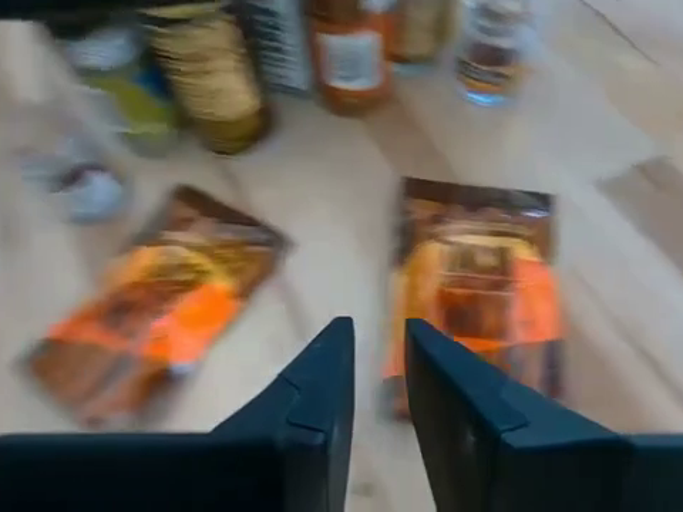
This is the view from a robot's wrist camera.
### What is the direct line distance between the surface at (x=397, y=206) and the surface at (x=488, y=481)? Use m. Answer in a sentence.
Measured point to point, the surface at (x=397, y=206) and the surface at (x=488, y=481) are 0.195 meters apart.

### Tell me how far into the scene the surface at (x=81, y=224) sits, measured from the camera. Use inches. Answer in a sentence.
From the viewpoint of this photo, the surface at (x=81, y=224) is 10.3 inches away.

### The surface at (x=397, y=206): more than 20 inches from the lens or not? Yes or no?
No.

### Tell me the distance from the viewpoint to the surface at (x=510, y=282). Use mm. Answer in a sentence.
Along the camera's viewing axis, the surface at (x=510, y=282) is 210 millimeters out.

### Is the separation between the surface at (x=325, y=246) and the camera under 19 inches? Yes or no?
Yes.

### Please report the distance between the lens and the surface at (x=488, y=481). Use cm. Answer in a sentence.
Along the camera's viewing axis, the surface at (x=488, y=481) is 6.1 centimeters out.

